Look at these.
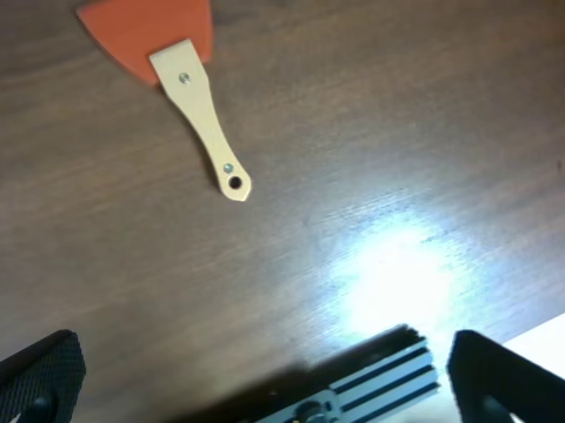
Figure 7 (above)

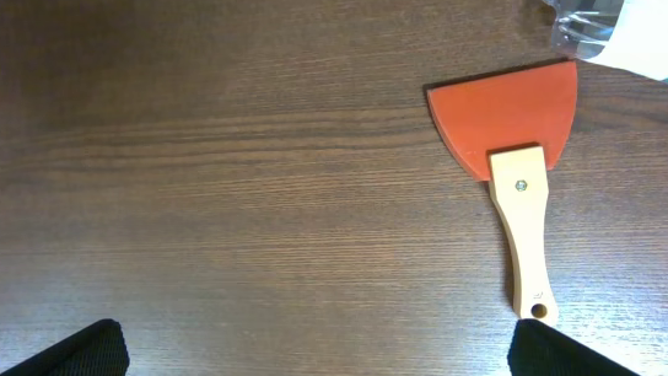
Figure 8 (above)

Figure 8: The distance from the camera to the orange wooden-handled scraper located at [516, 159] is 27.8 centimeters.
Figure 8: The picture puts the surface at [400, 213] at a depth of 30.3 centimeters.
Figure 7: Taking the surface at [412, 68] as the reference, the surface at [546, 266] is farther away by 6.1 centimeters.
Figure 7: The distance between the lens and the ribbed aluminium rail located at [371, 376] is 35.3 centimeters.
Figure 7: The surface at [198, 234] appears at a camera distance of 31.9 centimeters.
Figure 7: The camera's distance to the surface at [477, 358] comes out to 8.5 centimeters.
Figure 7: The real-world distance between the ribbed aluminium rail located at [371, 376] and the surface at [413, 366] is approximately 4.2 centimeters.
